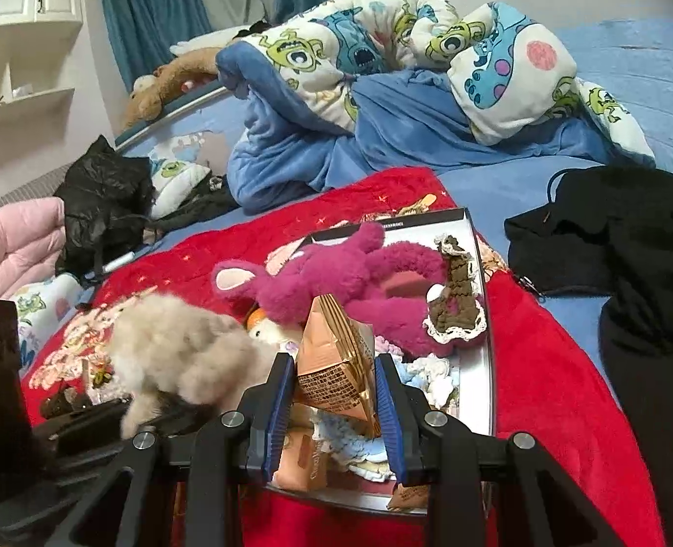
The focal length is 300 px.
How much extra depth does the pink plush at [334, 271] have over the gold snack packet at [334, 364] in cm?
~12.7 cm

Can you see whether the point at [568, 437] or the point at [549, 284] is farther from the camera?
the point at [549, 284]

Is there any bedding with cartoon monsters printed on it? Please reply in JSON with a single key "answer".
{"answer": "yes"}

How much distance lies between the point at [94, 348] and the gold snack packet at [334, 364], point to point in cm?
~52.8 cm

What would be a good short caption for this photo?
Robot gripper in a cluttered bedroom

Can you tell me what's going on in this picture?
A black gripper with blue-lined jaws holds a shiny orange-gold packet above a shallow tray of soft toys and other small items, set on a red cloth on a messy bed.

